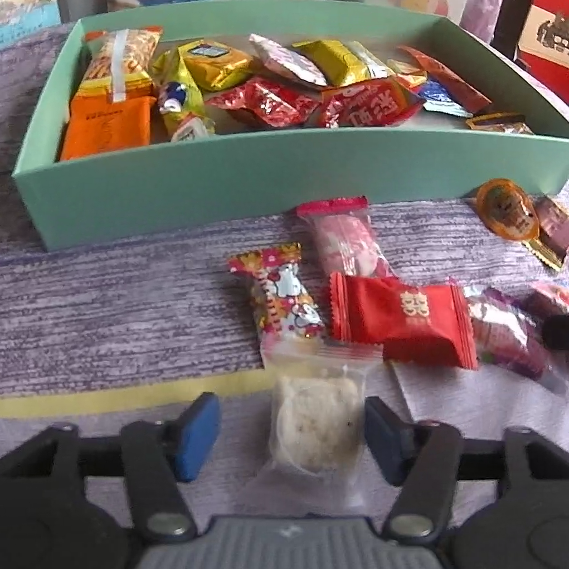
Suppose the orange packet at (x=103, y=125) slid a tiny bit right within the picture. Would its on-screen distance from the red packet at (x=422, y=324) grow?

No.

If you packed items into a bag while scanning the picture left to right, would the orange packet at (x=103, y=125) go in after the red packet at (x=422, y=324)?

No.

